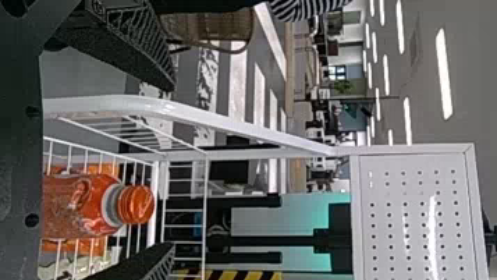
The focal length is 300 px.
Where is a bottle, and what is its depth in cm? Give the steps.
Location: (91, 205)
Edges: (98, 174), (98, 237)
Apparent size = 237 - 174 = 63 px
Real size: about 6.1 cm
Distance from the camera = focal length * real size / apparent size = 300 * 6.1 / 63 = 29.0 cm
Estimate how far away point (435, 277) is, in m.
0.44
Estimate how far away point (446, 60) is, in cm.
391.9
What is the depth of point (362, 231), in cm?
46.5
